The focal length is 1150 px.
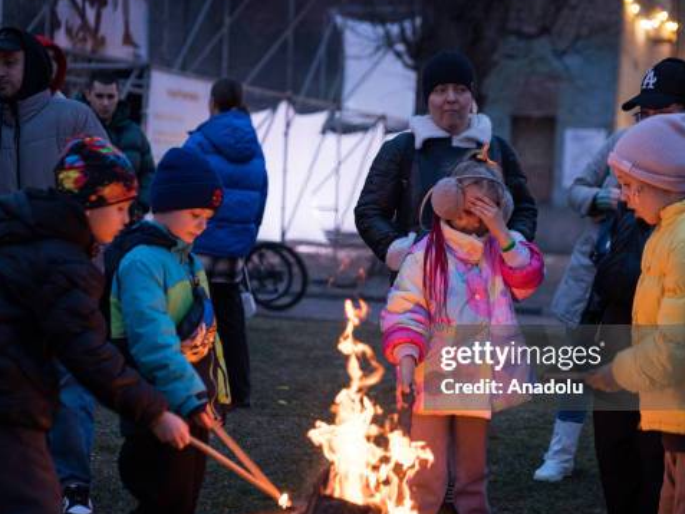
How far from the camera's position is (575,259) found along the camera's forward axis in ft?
19.1

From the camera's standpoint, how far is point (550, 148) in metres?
24.2

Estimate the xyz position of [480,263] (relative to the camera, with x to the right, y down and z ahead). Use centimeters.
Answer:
(53, 2, 441)

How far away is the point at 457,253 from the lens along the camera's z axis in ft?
14.4

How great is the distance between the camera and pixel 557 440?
19.9 feet

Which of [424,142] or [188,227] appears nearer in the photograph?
[188,227]

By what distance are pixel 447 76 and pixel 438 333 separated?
1.22m

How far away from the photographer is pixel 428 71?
5.02m

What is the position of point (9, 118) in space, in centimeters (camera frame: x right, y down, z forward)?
(-144, -60, 502)

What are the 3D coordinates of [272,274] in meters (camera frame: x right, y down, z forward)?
(-0.80, 0.21, 13.20)

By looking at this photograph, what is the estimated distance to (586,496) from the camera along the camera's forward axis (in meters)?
5.75

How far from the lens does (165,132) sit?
44.1ft

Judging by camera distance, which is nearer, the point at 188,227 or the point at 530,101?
the point at 188,227

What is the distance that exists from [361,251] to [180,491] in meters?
17.8

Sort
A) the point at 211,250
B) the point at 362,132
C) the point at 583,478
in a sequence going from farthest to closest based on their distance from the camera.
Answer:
the point at 362,132 > the point at 211,250 > the point at 583,478

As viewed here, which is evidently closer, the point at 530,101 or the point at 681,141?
the point at 681,141

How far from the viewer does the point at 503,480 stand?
19.7 feet

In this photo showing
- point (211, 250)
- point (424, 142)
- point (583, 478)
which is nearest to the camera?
point (424, 142)

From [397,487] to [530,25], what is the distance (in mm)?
20118

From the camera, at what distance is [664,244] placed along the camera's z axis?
3.64 m

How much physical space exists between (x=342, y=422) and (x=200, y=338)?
1.97 feet

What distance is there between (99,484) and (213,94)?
126 inches

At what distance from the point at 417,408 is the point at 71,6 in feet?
35.0
